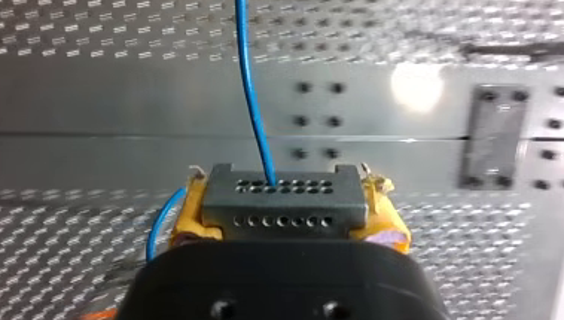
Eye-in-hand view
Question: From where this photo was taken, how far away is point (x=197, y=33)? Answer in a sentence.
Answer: Measured from the camera, point (x=197, y=33) is 0.384 m away.

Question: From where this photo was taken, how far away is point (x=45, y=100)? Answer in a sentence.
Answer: Measured from the camera, point (x=45, y=100) is 0.389 m away.

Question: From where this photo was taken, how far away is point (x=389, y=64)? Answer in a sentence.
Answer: Measured from the camera, point (x=389, y=64) is 0.403 m away.

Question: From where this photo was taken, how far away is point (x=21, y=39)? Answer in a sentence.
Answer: Measured from the camera, point (x=21, y=39) is 0.375 m away.

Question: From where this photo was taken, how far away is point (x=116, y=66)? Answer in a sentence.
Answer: Measured from the camera, point (x=116, y=66) is 0.386 m away.

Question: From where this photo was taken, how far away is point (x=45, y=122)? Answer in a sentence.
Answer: Measured from the camera, point (x=45, y=122) is 0.393 m away.

